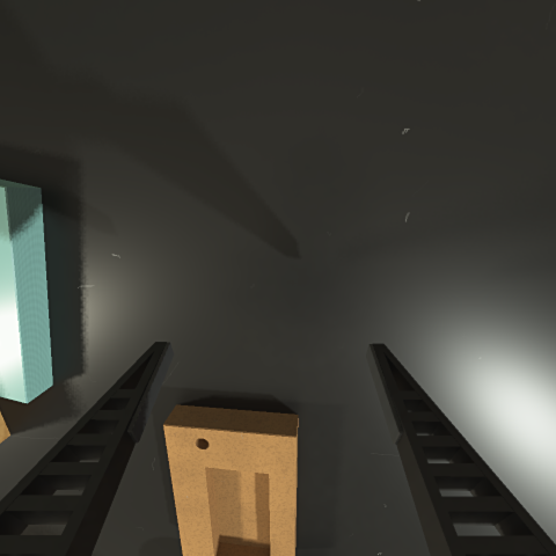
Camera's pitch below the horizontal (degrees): 72
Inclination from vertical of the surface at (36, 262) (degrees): 0
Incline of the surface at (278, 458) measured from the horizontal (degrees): 0
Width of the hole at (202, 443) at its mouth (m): 0.008
